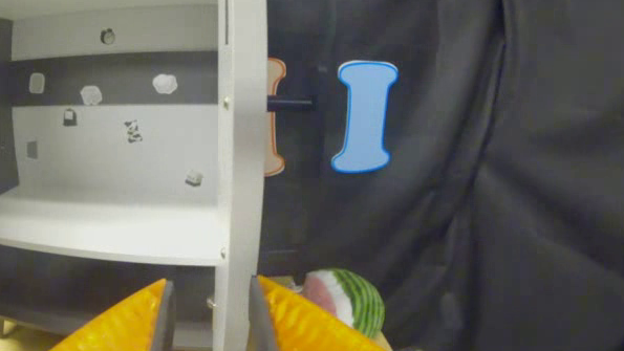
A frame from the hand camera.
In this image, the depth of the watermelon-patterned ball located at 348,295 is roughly 0.569 m.
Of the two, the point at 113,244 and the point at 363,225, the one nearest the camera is the point at 113,244.
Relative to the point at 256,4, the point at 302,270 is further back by 0.675 m.
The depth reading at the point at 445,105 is 0.698 m.
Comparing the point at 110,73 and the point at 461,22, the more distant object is the point at 461,22.
